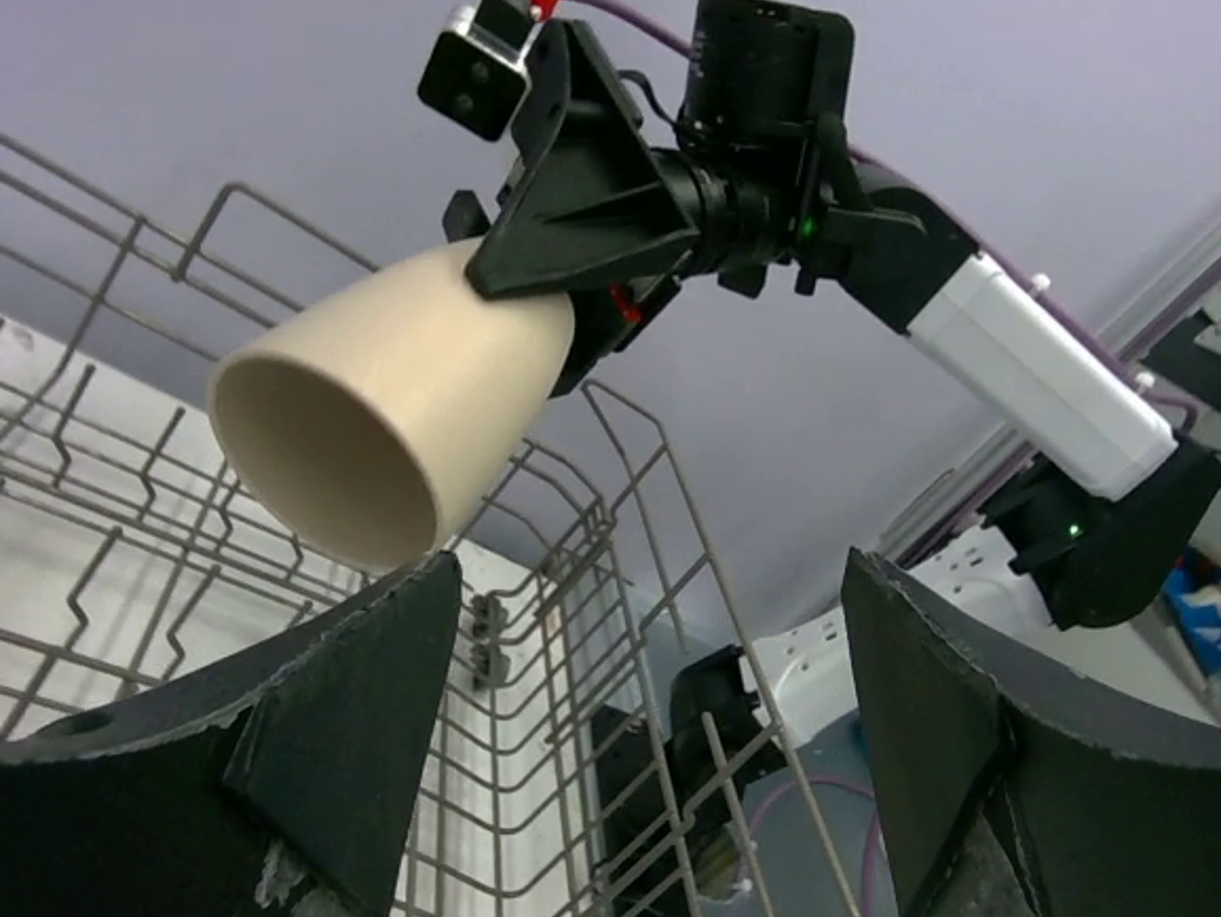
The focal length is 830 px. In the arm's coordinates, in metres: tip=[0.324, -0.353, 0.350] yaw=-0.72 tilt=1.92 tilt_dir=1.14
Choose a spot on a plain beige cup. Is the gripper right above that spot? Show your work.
Plain beige cup: at (419, 389)
Going straight down, the gripper lands: below the picture
Offset right in the picture ≈ -0.058 m
Offset up in the picture ≈ 0.081 m
Picture right, in the arm's axes = (cos(yaw), sin(yaw)) = (cos(-0.72), sin(-0.72)) = (0.752, -0.659)
Picture up, in the arm's axes = (-sin(yaw), cos(yaw)) = (0.659, 0.752)
Move = offset right × picture right + offset up × picture up = -0.058 × (0.752, -0.659) + 0.081 × (0.659, 0.752) = (0.010, 0.099) m
Target = tip + move = (0.324, -0.353) + (0.010, 0.099) = (0.334, -0.254) m
Length of the move = √(0.010² + 0.099²) = 0.100 m
Lined up (within 0.02 m)? 0.100 ≥ 0.02, so no
